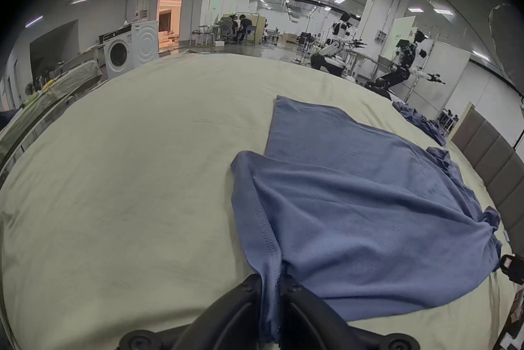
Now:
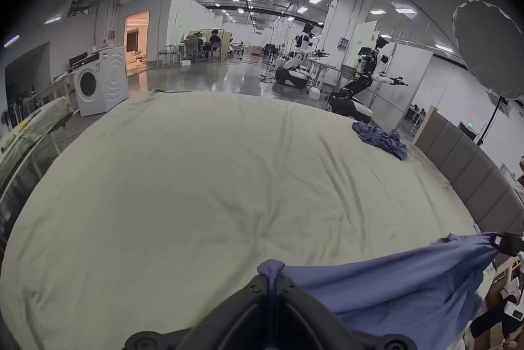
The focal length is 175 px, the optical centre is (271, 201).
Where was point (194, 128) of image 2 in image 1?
[227, 72]
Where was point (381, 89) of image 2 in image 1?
[417, 85]
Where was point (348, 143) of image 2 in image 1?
[391, 115]
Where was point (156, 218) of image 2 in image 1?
[164, 130]
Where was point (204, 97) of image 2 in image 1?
[239, 57]
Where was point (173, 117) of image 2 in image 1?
[205, 66]
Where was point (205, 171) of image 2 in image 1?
[235, 99]
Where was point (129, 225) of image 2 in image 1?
[129, 138]
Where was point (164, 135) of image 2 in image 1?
[193, 76]
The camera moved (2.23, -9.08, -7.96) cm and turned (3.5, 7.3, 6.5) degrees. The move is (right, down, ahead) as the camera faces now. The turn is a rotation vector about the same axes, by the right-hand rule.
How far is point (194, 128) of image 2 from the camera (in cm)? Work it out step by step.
Match in image 1: (227, 72)
Lens distortion: too large to triangulate
Depth ≈ 47.1 cm
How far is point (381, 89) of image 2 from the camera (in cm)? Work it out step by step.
Match in image 1: (417, 85)
Lens distortion: too large to triangulate
Depth ≈ 248.7 cm
